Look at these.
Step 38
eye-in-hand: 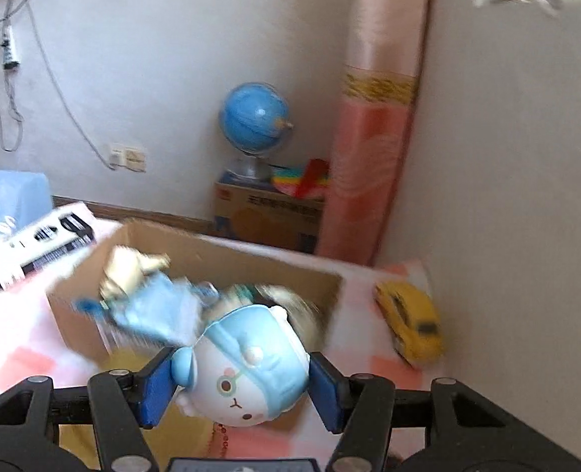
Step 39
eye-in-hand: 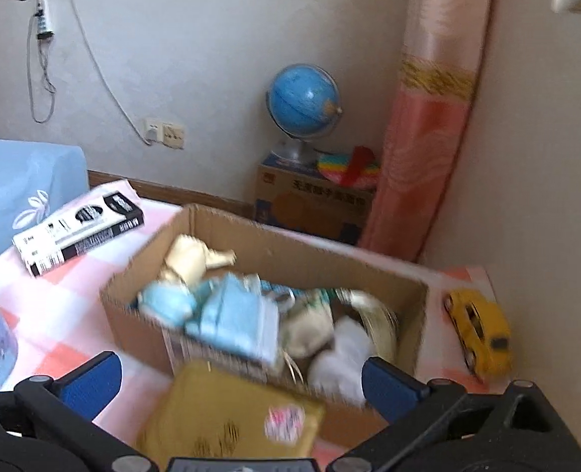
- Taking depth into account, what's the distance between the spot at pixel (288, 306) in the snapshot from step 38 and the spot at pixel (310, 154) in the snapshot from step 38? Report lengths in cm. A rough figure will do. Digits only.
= 97
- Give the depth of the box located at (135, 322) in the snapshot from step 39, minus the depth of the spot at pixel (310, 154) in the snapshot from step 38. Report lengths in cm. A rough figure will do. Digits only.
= -100
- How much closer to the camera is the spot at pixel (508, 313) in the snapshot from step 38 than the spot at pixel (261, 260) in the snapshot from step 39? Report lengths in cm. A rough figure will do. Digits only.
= 9
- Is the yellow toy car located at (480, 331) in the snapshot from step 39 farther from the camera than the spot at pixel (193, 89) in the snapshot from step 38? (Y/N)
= N
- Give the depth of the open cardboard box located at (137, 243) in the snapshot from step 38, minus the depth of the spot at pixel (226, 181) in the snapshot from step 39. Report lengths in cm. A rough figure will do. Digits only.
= -99
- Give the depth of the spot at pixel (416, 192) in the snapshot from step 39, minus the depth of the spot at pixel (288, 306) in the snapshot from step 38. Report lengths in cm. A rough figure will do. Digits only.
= 45
